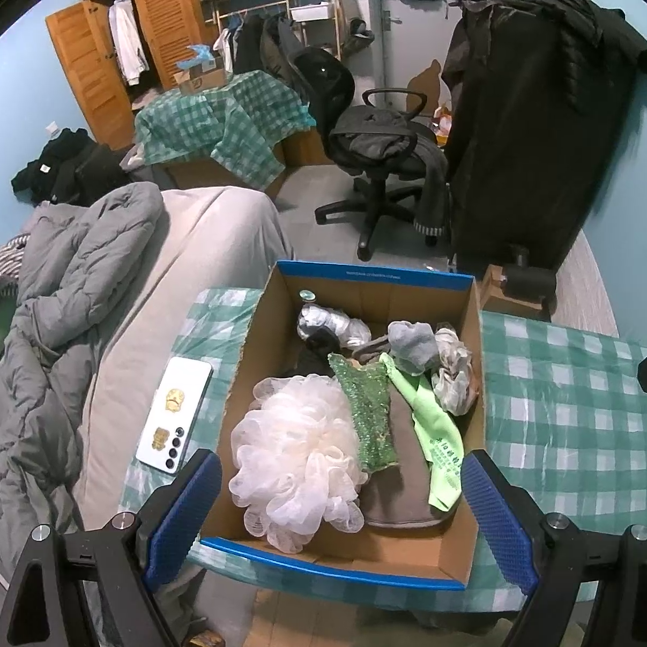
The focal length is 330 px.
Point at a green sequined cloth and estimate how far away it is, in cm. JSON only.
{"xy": [366, 413], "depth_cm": 28.1}
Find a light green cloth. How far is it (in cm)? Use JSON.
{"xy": [441, 434], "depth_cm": 32.7}
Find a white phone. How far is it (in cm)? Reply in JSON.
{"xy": [176, 413], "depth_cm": 42.1}
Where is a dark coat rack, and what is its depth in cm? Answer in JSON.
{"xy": [529, 134], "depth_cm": 70.1}
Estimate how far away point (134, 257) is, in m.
0.856
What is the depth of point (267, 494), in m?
0.259
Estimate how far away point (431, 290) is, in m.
0.374
